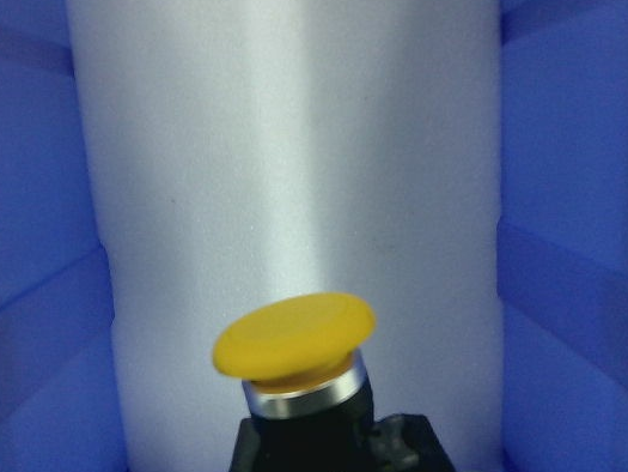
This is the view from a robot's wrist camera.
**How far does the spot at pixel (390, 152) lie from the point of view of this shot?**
23.6cm.

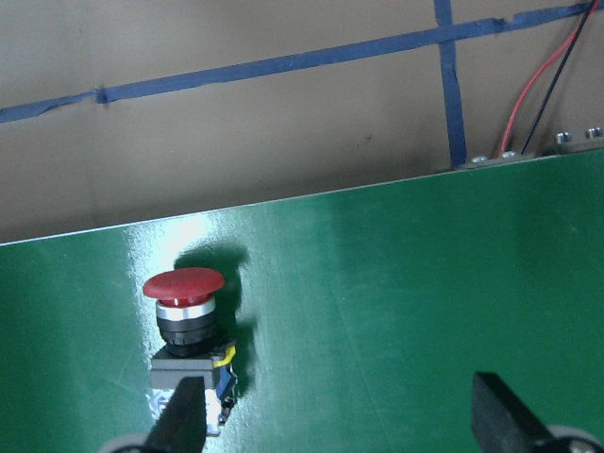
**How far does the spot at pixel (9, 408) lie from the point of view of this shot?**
26.1cm.

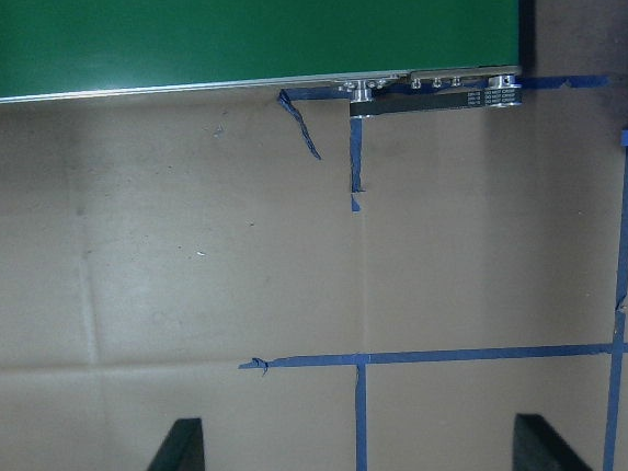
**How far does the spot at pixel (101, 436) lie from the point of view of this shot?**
48.6cm.

